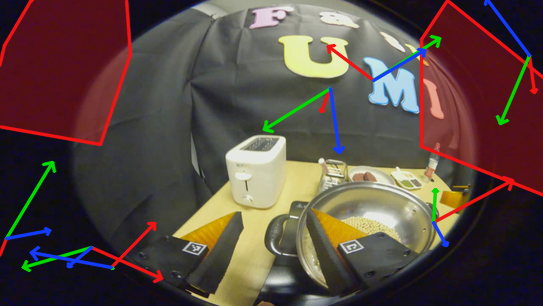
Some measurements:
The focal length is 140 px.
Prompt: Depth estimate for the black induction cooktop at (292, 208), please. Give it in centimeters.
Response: 31.2 cm

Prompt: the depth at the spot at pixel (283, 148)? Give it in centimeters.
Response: 42.1 cm

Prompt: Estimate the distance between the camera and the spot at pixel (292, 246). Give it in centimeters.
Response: 20.1 cm

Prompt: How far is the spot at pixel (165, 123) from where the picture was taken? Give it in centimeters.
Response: 46.5 cm

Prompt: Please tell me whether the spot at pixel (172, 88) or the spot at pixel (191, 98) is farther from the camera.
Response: the spot at pixel (191, 98)

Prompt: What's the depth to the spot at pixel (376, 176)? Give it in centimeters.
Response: 48.7 cm

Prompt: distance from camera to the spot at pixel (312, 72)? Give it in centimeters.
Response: 49.8 cm

